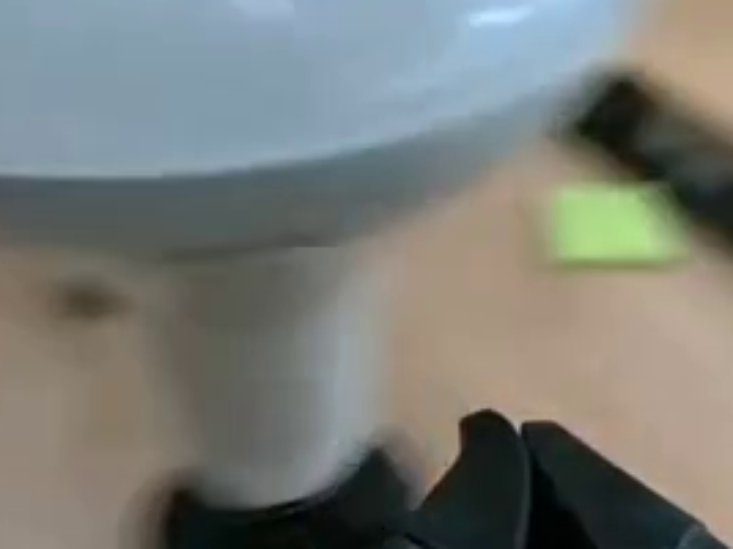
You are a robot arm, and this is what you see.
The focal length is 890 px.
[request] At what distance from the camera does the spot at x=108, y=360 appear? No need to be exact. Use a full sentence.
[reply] The spot at x=108, y=360 appears at a camera distance of 490 mm.
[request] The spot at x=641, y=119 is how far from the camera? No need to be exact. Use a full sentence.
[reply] The spot at x=641, y=119 has a depth from the camera of 671 mm.
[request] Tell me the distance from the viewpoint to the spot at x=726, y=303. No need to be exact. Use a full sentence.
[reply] In this image, the depth of the spot at x=726, y=303 is roughly 516 mm.
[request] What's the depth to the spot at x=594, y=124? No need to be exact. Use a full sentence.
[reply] The distance from the camera to the spot at x=594, y=124 comes out to 655 mm.
